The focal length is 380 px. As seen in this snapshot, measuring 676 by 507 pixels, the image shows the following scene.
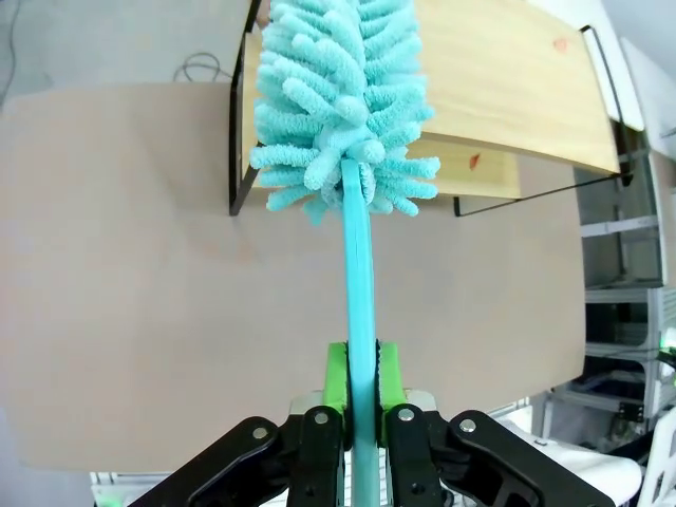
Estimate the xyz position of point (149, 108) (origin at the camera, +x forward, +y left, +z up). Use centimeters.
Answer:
(50.6, 28.8, 23.0)

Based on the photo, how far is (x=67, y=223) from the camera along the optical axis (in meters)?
0.46

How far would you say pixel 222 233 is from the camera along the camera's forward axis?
0.54 metres

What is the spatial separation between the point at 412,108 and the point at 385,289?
0.49m

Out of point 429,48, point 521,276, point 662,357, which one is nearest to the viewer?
point 429,48

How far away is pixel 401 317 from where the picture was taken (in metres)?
0.63

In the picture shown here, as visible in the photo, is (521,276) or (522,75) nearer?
(522,75)

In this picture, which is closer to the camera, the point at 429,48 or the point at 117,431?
the point at 429,48

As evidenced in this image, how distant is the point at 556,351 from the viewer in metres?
0.76

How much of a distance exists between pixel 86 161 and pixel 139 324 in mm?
256

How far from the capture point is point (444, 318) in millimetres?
658

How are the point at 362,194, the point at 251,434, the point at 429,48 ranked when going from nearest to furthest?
the point at 251,434
the point at 362,194
the point at 429,48

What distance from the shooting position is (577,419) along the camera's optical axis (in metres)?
2.16

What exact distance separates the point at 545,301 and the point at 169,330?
0.74 meters

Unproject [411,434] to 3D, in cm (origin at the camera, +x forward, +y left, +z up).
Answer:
(9.1, -1.9, -4.6)

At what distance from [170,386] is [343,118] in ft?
1.63

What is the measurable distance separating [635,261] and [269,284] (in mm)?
3191

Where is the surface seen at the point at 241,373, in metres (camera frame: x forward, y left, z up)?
(0.535, 0.142, -0.169)

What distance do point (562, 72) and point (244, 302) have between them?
0.51 m

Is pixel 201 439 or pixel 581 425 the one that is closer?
pixel 201 439

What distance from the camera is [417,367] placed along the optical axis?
634 millimetres

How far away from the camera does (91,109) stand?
47.1 cm

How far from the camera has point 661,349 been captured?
1.27 metres
